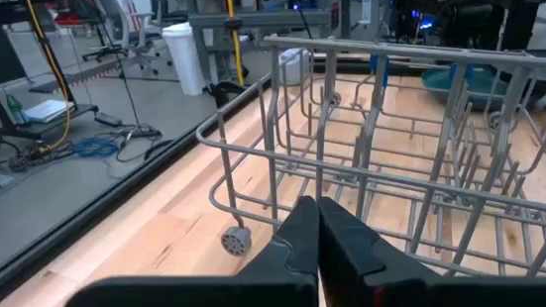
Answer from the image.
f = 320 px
[request] Camera distance of point (326, 226)? Reply in plain English.
[reply] 8.3 cm from the camera.
[request] Looking at this photo, what's the depth of point (491, 218)? Reply in plain English.
[reply] About 28.5 cm from the camera.
[request] Which object, point (68, 253) or point (329, 240), has more distance to the camera? Reply in plain English.
[reply] Point (68, 253).
